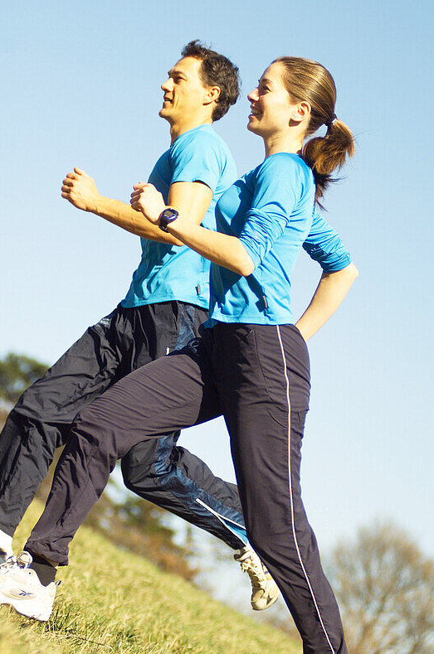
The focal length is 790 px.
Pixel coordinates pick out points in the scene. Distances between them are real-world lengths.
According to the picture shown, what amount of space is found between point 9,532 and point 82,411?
97 centimetres

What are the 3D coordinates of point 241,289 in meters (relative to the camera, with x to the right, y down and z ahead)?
(0.10, -0.16, 3.32)

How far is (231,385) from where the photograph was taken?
3.31m

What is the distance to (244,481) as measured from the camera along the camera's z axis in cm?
317

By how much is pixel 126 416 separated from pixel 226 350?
0.51 meters

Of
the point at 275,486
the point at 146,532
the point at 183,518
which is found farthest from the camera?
the point at 146,532

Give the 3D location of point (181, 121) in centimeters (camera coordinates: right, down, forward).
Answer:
(-20, -116, 453)

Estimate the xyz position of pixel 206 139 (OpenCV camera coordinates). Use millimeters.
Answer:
(-58, -979, 4184)

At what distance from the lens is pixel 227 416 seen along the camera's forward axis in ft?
10.9

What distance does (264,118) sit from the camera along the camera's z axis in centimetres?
359

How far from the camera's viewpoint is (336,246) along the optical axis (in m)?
3.96

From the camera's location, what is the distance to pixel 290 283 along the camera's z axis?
3.43 meters

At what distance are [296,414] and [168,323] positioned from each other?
0.98 m

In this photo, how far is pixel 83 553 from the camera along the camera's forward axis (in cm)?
699

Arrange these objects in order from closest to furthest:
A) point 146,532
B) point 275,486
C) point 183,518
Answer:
1. point 275,486
2. point 183,518
3. point 146,532

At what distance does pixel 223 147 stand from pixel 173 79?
65cm

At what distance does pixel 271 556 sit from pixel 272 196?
4.80 ft

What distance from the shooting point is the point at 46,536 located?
10.6ft

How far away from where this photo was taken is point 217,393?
140 inches

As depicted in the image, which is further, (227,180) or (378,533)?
(378,533)

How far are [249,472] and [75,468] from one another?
740 millimetres

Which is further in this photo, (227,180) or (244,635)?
(244,635)

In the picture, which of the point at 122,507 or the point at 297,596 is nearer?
the point at 297,596
